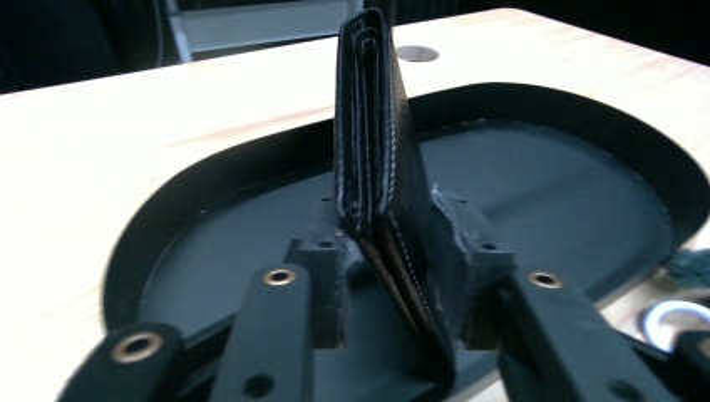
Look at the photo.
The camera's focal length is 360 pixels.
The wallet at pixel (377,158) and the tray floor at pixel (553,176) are 19.6 centimeters apart.
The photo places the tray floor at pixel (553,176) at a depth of 22.8 centimeters.
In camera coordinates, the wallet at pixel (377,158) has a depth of 7.4 centimeters.
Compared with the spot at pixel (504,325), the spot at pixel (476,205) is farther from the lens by 13.4 centimeters.
